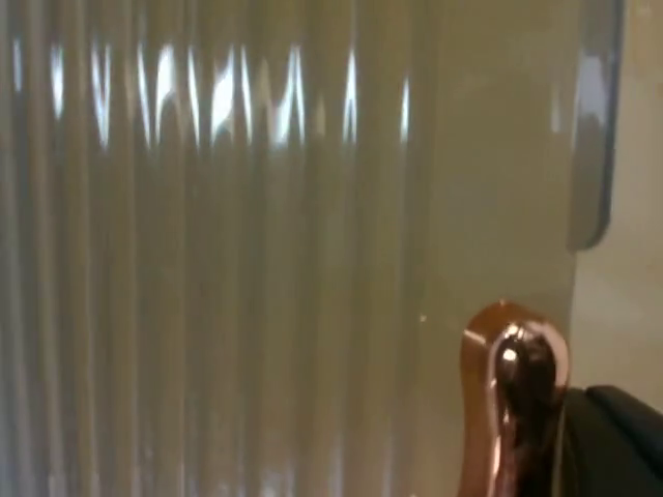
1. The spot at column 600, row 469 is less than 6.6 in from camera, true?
Yes
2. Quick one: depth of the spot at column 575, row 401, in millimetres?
110 mm
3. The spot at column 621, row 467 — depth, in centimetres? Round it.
9 cm
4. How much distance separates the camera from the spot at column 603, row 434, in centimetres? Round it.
10 cm
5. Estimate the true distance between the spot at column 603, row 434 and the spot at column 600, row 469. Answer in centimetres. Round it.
1 cm
